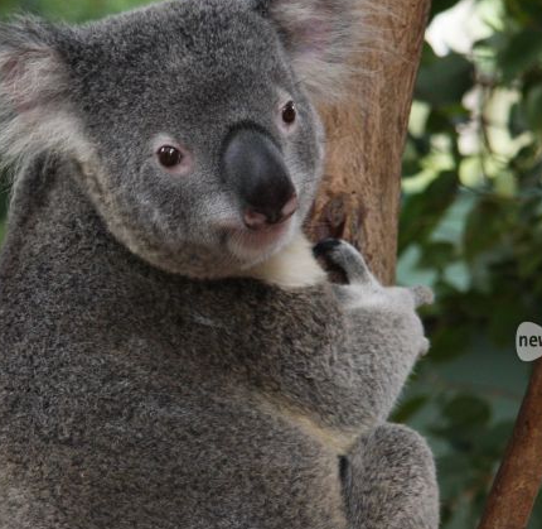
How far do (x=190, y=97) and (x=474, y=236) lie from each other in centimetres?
107

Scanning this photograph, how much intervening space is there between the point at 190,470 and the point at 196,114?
0.49m

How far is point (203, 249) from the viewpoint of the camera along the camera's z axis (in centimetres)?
185

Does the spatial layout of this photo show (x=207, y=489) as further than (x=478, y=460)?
No

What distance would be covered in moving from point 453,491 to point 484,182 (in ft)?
2.51

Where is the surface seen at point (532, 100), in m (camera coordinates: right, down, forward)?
(0.53, -0.33, 2.62)

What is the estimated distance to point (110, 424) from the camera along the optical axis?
5.83 ft

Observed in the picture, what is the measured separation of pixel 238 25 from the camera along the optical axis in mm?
1913

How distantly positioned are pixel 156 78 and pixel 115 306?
1.07 feet

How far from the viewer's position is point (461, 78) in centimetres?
254

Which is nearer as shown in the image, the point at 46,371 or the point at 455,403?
the point at 46,371

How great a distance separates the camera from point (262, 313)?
75.0 inches

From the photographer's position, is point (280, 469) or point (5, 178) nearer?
point (280, 469)

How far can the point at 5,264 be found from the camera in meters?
1.91

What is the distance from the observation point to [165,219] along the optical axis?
1.83 meters

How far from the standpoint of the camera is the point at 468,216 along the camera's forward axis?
277 centimetres

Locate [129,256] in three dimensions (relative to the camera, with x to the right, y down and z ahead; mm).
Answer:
(-210, -11, 1920)

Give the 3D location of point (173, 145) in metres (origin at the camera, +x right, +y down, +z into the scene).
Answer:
(-0.14, -0.17, 1.83)

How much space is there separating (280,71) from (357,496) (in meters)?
0.64

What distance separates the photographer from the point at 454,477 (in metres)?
2.50

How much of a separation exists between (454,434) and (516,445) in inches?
33.6
